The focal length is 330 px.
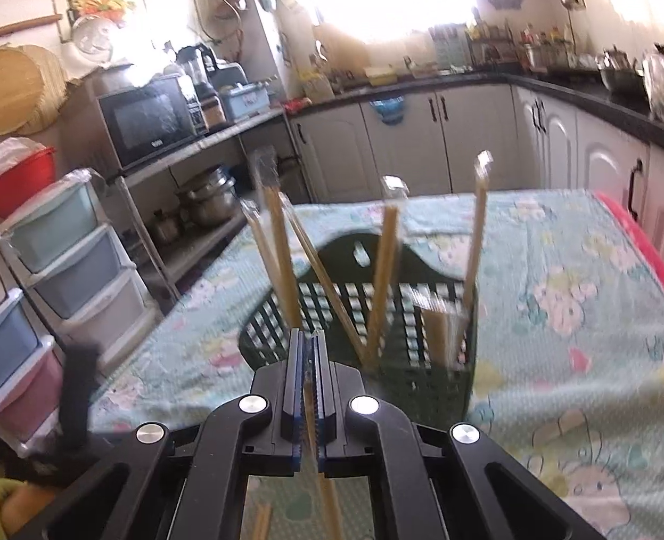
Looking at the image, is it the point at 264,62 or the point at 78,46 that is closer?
the point at 78,46

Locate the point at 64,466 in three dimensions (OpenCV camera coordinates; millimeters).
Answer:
(-166, 129, 126)

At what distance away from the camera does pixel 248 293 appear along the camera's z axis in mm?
513

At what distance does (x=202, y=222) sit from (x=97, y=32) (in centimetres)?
102.4

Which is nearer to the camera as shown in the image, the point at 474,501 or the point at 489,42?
the point at 474,501

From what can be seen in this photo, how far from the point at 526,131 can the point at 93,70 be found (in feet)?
5.749

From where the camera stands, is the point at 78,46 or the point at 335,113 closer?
the point at 78,46

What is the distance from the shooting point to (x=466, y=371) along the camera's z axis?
0.583 ft

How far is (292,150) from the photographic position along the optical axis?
1805 mm

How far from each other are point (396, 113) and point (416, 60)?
676mm

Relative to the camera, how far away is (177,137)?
102.9 centimetres

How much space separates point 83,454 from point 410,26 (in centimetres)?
243.0

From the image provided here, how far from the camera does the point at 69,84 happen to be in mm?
689

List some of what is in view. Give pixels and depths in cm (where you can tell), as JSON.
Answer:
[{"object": "thin wooden stick", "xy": [328, 512]}, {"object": "green basket", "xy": [427, 384], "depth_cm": 19.8}]

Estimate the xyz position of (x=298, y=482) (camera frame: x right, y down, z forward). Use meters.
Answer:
(-0.025, 0.182, 0.238)

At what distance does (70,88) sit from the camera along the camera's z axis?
70.1cm

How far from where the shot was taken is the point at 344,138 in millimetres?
1716

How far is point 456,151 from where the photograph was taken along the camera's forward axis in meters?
1.570
